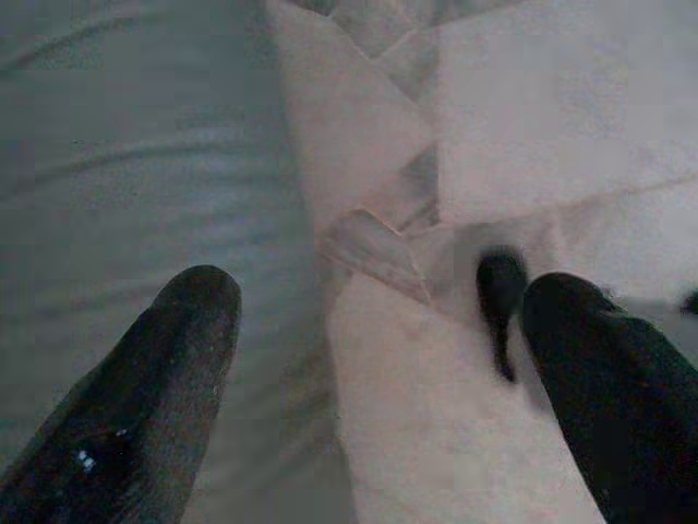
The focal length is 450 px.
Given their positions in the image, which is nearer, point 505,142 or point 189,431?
point 189,431

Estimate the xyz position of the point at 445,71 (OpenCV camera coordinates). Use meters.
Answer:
(0.133, -0.269, 0.627)

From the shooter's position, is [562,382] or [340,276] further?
[340,276]

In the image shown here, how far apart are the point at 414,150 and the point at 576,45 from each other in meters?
0.25

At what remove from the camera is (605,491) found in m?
0.07

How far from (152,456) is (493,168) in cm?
63.0

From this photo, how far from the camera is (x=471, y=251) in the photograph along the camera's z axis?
647 millimetres

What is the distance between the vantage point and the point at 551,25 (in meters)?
0.59

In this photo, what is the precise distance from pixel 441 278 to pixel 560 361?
581mm

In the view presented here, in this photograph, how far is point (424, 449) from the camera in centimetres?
69.7

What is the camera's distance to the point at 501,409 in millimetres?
663

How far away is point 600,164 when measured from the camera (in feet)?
1.97

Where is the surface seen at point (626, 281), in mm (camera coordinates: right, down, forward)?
(381, 28, 611)

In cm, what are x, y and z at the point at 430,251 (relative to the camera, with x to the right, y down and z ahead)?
(11.6, -1.4, 65.9)

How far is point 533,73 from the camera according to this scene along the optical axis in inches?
23.82

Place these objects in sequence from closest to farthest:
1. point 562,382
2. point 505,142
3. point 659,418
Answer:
point 659,418 → point 562,382 → point 505,142

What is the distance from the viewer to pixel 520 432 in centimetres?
66.0

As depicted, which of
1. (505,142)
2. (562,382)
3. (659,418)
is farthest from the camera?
(505,142)

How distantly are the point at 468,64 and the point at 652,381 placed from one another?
25.22 inches

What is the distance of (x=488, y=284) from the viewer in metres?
0.64

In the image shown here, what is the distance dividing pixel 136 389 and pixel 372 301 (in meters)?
0.63

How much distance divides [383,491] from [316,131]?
586 millimetres
